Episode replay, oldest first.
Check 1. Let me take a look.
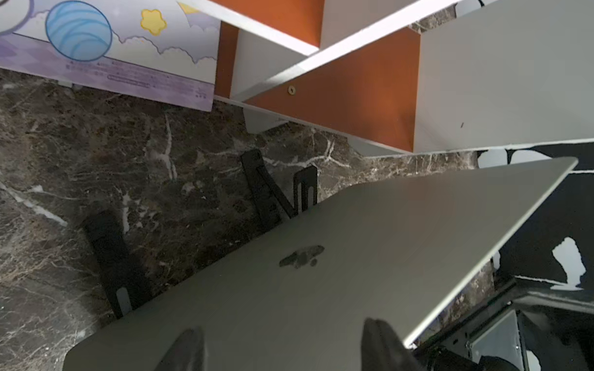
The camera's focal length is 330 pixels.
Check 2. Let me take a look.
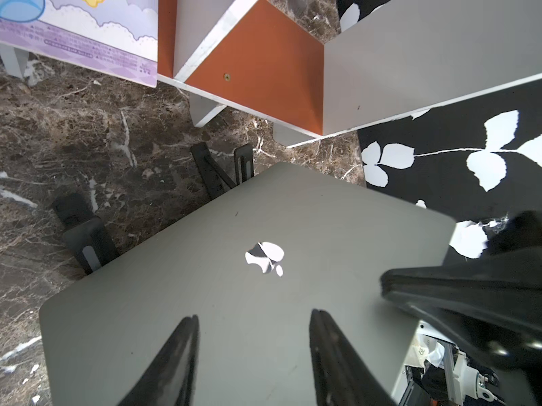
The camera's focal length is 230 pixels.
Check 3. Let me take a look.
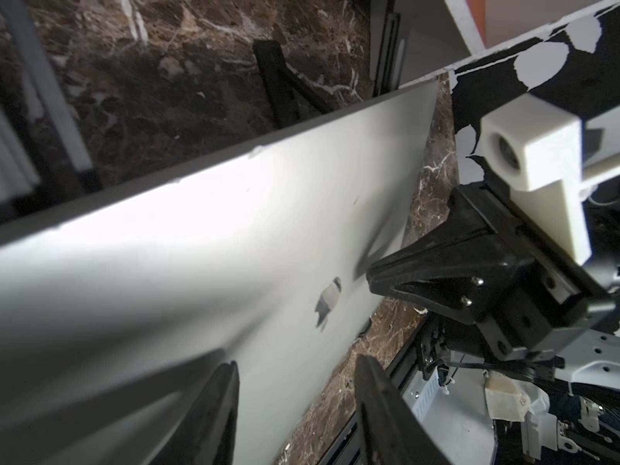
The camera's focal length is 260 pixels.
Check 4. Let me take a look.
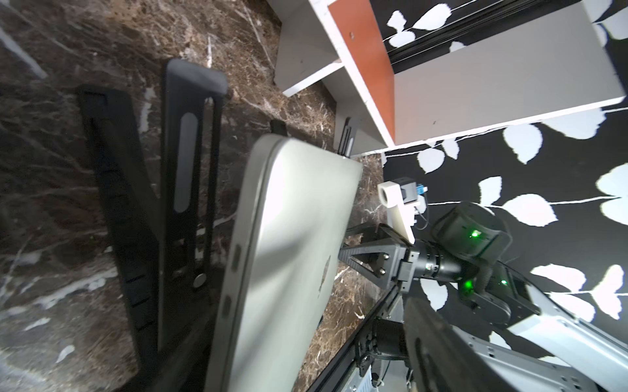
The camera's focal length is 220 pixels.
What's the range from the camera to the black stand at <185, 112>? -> Approximately 9.8 centimeters.
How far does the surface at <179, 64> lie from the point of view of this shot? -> 9.1 centimeters, roughly.
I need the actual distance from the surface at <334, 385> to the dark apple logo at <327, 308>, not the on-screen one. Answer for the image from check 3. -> Around 13.9 centimeters.
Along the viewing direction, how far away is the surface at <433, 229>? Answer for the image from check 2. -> About 19.7 centimeters from the camera.
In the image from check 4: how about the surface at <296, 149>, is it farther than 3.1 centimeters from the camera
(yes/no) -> Yes.
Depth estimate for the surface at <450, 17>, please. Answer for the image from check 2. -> Depth: 26.4 centimeters.
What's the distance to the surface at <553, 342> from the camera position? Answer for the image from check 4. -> Close to 31.9 centimeters.
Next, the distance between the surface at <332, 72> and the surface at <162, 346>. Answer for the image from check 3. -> That's roughly 29.0 centimeters.
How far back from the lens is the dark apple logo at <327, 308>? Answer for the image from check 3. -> 17.9 centimeters from the camera.
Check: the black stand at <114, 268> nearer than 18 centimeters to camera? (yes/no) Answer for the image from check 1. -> No.
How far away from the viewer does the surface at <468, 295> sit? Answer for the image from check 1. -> The camera is 69.9 centimeters from the surface at <468, 295>.
